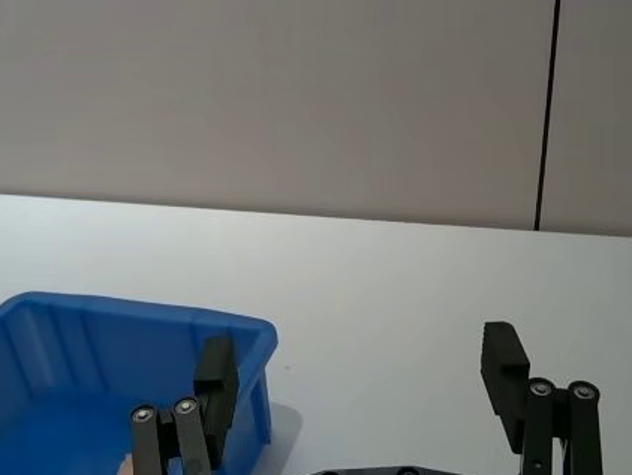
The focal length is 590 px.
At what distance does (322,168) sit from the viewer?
0.568m

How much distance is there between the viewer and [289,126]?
55.4 centimetres

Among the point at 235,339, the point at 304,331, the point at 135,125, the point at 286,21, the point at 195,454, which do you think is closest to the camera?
the point at 195,454

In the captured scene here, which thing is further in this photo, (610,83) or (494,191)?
(494,191)

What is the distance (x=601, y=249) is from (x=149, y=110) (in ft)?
1.440

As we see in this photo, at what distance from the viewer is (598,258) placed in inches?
18.91

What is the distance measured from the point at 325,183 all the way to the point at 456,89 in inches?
6.15

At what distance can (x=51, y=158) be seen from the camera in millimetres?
646

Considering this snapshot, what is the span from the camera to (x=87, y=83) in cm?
58.5

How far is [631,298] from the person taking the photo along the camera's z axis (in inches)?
17.16

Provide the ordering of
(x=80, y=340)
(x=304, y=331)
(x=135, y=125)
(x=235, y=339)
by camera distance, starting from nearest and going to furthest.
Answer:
(x=235, y=339)
(x=80, y=340)
(x=304, y=331)
(x=135, y=125)

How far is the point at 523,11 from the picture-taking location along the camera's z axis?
0.446 meters

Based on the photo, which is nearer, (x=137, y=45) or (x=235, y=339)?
(x=235, y=339)

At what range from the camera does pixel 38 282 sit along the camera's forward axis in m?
0.517

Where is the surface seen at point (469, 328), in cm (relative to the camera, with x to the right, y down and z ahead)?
(11.1, 6.5, 42.5)

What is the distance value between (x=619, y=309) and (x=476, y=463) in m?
0.182

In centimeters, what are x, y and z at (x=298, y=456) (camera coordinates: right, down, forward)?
(-0.9, 12.3, 34.3)

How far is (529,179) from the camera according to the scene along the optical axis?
0.515m

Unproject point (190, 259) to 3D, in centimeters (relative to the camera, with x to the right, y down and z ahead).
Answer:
(-11.0, 1.9, 53.2)

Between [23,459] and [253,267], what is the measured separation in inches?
8.77

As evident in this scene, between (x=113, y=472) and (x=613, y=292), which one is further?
(x=613, y=292)

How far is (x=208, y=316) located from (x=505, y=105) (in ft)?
1.011

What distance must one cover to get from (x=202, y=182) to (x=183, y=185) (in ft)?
0.075
